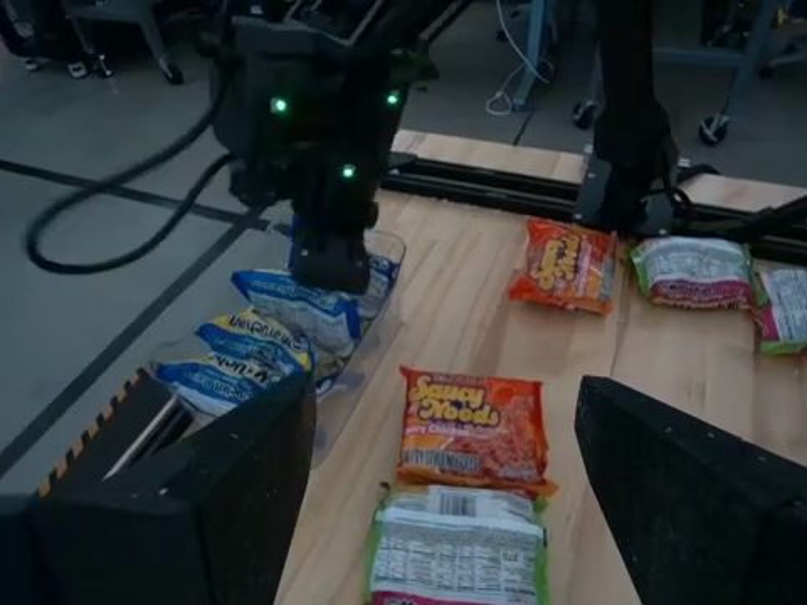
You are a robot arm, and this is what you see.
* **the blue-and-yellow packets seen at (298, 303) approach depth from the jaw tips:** 38.9cm.
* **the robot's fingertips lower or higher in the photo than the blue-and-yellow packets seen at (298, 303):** Lower.
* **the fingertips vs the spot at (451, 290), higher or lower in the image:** Lower.
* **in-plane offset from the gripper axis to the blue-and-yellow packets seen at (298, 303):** 11.3cm left, 11.7cm down.
